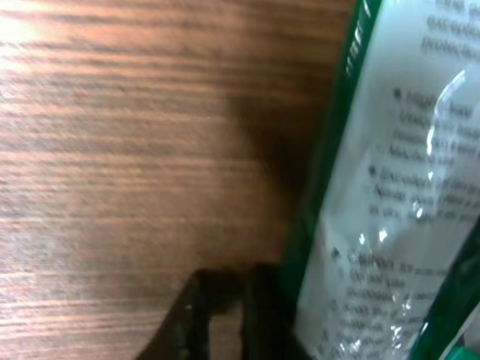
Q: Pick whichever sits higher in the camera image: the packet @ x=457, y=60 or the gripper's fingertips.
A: In the camera image, the packet @ x=457, y=60 appears higher than the gripper's fingertips.
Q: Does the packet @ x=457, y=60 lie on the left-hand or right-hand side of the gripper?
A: Right, I think.
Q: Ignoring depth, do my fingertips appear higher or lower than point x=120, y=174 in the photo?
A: In the photo, the fingertips appear lower than point x=120, y=174.
